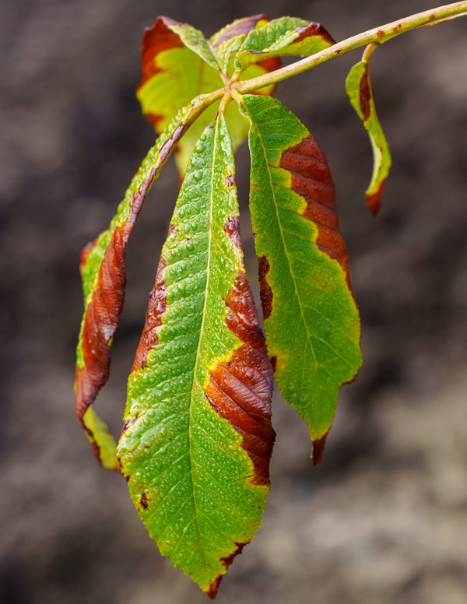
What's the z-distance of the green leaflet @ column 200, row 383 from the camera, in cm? 21.4 cm
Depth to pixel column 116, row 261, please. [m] 0.218 m
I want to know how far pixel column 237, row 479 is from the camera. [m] 0.211 m
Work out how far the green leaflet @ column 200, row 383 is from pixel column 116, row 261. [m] 0.042 m
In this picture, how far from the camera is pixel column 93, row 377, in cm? 23.1 cm
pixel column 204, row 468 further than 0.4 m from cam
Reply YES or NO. NO
